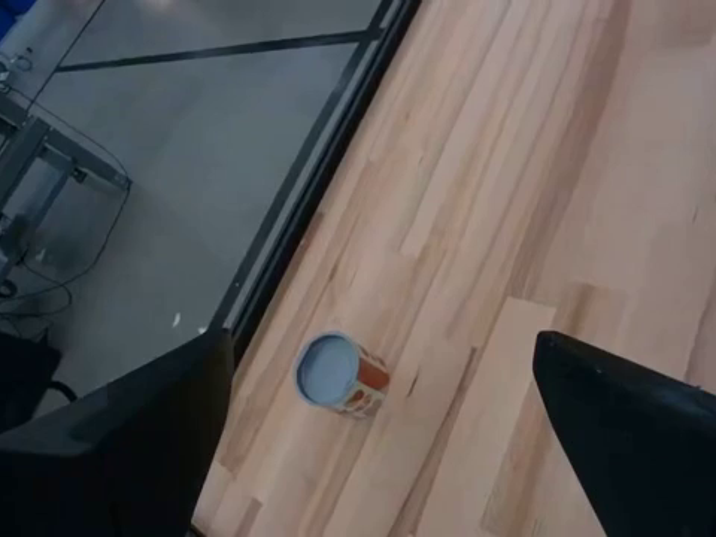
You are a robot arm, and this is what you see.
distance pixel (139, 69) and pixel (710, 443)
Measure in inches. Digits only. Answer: 158
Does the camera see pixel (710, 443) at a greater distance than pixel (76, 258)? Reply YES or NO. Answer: NO
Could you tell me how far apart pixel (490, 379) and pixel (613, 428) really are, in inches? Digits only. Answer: 13
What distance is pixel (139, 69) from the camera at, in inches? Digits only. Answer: 136
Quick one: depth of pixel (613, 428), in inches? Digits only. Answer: 3
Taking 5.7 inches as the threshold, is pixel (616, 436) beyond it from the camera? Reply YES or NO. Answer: NO
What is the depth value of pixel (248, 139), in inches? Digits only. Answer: 94
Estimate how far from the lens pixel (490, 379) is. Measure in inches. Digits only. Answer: 15
